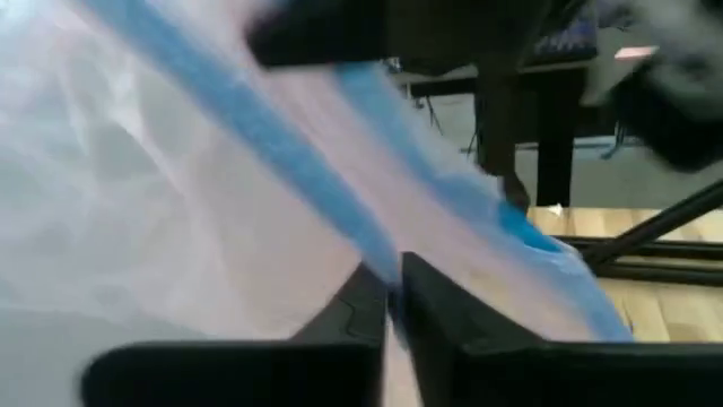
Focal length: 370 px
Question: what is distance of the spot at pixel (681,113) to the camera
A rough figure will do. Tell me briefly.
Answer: Looks like 4 in.

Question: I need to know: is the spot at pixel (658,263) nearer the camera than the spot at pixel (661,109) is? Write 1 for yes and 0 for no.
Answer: 0

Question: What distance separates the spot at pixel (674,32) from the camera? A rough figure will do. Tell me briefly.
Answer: Somewhere near 4 in.

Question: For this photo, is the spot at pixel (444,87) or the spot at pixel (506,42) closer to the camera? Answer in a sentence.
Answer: The spot at pixel (506,42) is in front.

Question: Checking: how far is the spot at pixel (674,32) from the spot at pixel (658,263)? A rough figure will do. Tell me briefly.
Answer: About 23 in.

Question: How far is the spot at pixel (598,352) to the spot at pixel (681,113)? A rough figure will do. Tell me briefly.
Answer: Close to 4 in.

